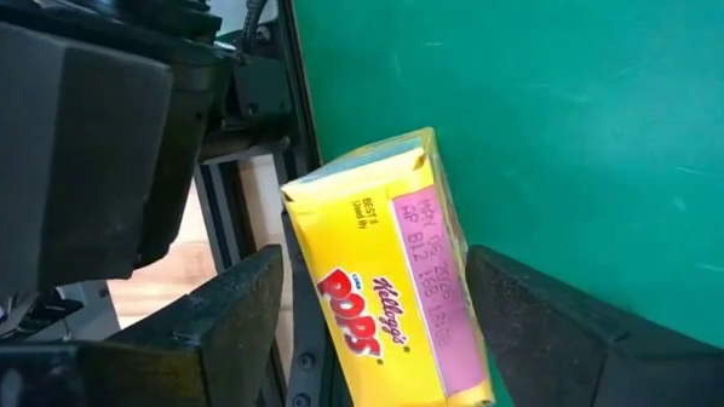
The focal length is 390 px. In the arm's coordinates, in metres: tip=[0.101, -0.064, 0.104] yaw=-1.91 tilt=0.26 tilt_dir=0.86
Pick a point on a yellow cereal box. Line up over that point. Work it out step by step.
Yellow cereal box: pixel (397, 286)
Going straight down, the gripper lands at: (376, 261)
Offset right in the image: about 0.008 m
Offset up in the image: about 0.000 m
Image right, in the arm's axes = (cos(yaw), sin(yaw)) = (cos(-1.91), sin(-1.91)) = (-0.333, -0.943)
Image up, in the arm's axes = (-sin(yaw), cos(yaw)) = (0.943, -0.333)
Move = offset right * image right + offset up * image up = 0.008 * (-0.333, -0.943) + 0.000 * (0.943, -0.333) = (-0.003, -0.008) m
New position = tip + move = (0.101, -0.064) + (-0.003, -0.008) = (0.098, -0.072) m
Distance to move = sqrt((-0.003)^2 + (-0.008)^2) = 0.009 m
Lined up to begin with (within 0.02 m)? 0.009 < 0.02, so yes
